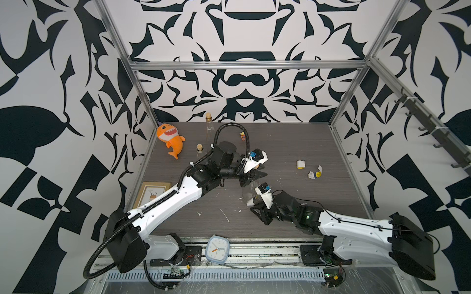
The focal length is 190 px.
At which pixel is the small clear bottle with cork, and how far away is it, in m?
(200, 147), 0.765 m
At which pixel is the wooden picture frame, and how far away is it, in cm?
(148, 190), 92.3 cm
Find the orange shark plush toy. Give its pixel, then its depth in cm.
(173, 140), 106.1 cm
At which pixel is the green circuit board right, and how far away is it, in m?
(333, 277), 0.719 m
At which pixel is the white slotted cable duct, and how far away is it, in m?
(289, 275), 0.721 m
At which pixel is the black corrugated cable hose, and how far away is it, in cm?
(160, 200), 45.3 cm
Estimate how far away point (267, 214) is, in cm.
70.0
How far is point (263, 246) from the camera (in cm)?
78.8
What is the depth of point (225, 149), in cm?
55.3
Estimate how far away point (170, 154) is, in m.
1.03
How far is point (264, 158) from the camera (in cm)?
58.9
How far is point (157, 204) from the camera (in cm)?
44.5
